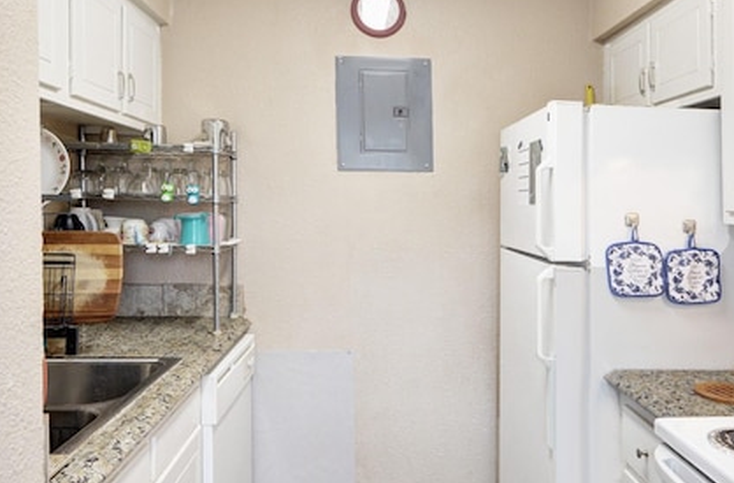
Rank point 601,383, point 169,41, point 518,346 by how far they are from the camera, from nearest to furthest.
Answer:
point 601,383 < point 518,346 < point 169,41

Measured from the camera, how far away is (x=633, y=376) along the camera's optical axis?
1.64 m

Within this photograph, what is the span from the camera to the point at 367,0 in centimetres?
251

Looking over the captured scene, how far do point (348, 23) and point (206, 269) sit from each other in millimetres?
1263

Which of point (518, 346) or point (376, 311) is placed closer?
point (518, 346)

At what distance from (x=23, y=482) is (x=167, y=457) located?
27.9 inches

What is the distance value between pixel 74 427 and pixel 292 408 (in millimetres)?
1091

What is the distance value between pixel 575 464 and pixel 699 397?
0.43 meters

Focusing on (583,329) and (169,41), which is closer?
(583,329)

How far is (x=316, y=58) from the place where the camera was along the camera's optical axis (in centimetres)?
248

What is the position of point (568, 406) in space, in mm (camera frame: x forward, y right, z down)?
(1694, 622, 508)

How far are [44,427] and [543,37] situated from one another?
2.43 m

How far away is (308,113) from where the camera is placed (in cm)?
249

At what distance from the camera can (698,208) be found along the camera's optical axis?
1.67 metres

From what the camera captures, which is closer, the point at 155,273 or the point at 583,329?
the point at 583,329

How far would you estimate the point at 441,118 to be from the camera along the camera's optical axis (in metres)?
2.50

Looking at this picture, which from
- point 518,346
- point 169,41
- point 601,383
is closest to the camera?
point 601,383

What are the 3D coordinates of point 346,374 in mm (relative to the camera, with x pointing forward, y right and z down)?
(2509, -86, 599)

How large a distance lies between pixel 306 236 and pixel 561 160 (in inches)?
48.4

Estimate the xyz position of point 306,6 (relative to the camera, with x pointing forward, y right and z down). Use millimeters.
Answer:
(2466, -264, -1043)

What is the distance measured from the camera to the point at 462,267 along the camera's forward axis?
2521mm

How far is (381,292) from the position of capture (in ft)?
8.26

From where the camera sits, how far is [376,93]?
2.48m
